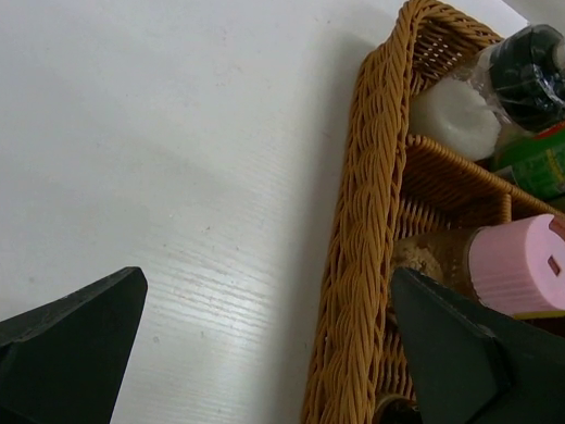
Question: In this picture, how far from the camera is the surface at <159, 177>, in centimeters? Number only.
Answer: 24.5

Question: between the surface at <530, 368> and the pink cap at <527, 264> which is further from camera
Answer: pink cap at <527, 264>

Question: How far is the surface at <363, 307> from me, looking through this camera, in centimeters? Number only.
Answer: 21.1

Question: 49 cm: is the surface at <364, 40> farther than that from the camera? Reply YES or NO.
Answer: NO.

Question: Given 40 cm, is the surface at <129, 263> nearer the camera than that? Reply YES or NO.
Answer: YES.

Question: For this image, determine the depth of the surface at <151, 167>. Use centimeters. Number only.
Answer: 24.4

